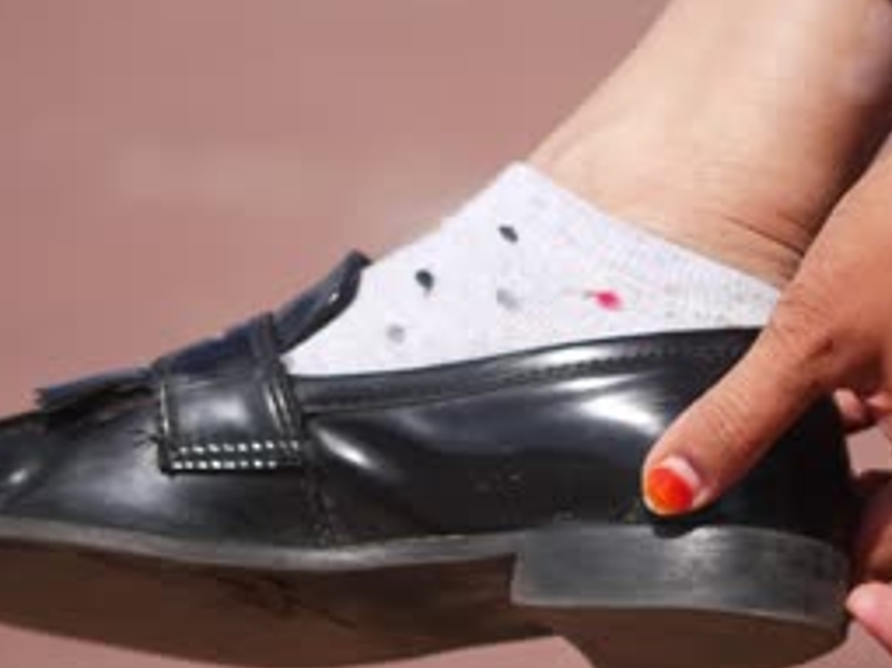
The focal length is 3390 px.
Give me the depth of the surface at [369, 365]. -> roughly 87.8 cm
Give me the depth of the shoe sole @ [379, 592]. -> roughly 86.2 cm
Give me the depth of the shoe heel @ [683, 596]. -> roughly 81.8 cm
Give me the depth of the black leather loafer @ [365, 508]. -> roughly 86.5 cm
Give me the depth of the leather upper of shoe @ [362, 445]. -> roughly 86.8 cm
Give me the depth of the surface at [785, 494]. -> roughly 84.0 cm
